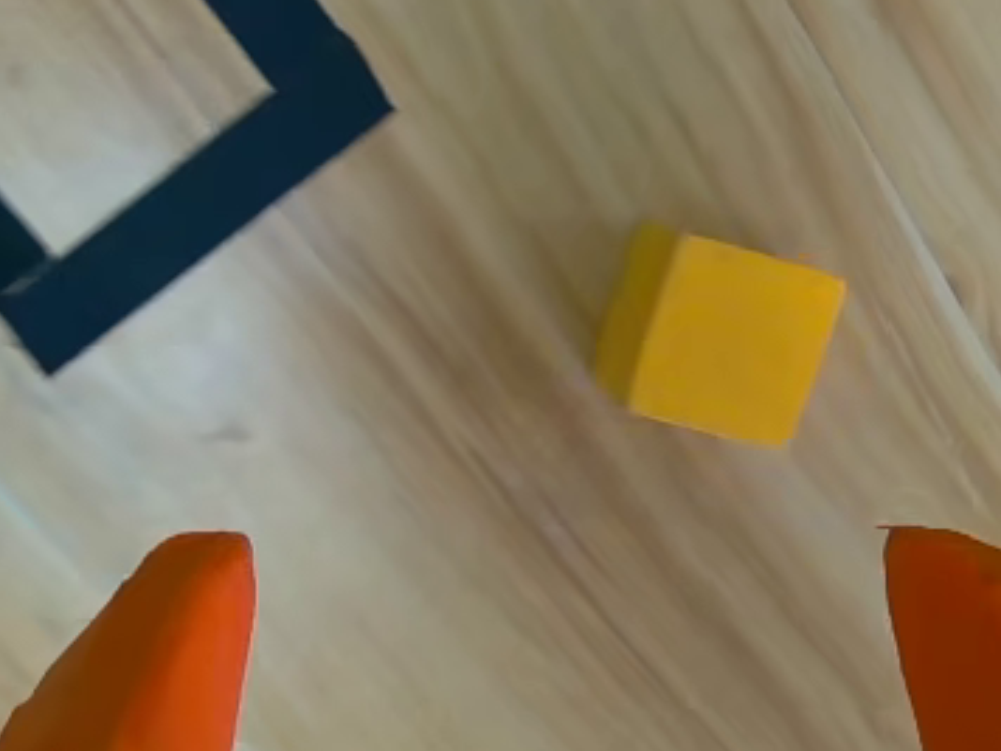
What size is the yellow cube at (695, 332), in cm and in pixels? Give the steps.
Actual size ~ 4.9 cm
Edges: (612, 308), (817, 367)
Size in the image = sqrt((817 - 612)**2 + (367 - 308)**2) = 213 px
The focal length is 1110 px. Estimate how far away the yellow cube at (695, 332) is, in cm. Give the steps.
Depth = focal length * actual size / size in the image = 1110 * 4.9 / 213 = 25.5 cm
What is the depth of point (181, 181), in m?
0.248
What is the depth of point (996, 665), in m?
0.121
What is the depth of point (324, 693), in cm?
29.1
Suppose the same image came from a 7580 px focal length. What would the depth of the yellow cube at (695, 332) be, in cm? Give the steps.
Depth = focal length * actual size / size in the image = 7580 * 4.9 / 213 = 174.4 cm
